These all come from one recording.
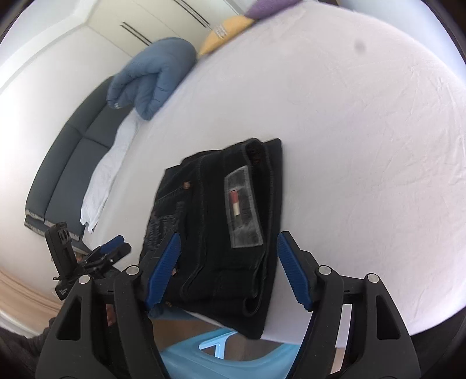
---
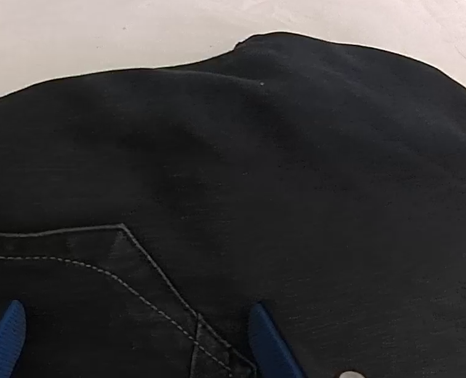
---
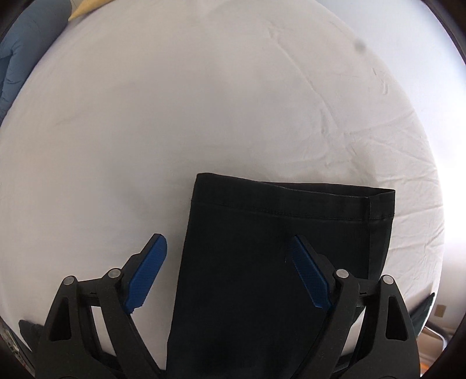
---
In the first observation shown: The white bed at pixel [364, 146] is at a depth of 15.8 centimeters.
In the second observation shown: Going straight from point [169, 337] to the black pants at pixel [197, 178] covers 5.6 centimeters.
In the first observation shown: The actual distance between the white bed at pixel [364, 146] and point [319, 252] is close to 12.8 centimeters.
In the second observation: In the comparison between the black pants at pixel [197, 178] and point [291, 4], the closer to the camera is the black pants at pixel [197, 178].
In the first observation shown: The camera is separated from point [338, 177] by 16.9 centimeters.
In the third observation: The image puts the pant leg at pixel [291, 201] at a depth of 13.7 centimeters.
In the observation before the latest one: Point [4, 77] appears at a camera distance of 16.1 centimeters.
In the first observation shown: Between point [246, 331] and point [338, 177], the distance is 18.8 centimeters.
